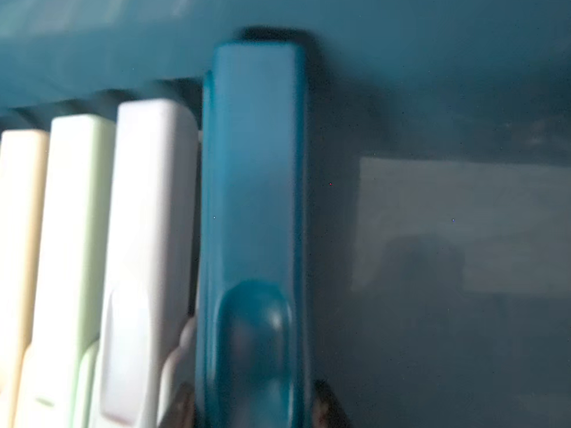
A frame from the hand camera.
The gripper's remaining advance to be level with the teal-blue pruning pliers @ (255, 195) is 0.3 inches.
